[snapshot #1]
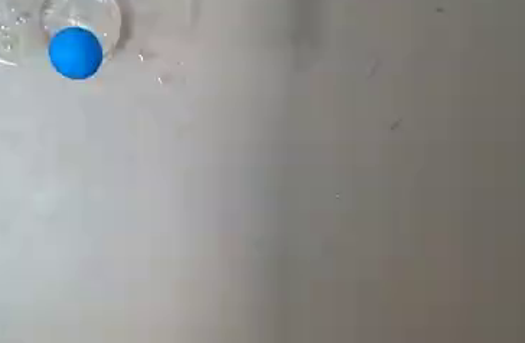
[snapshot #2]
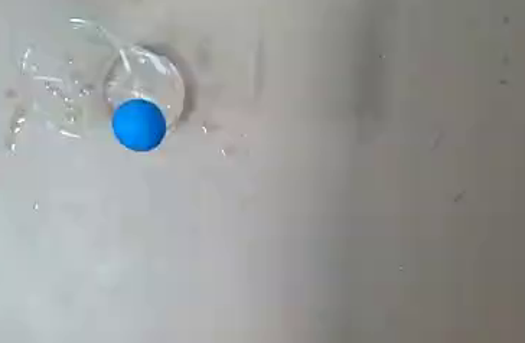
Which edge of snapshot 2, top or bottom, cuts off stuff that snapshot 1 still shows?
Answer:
Bottom.
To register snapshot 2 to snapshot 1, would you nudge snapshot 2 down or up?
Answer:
Up.
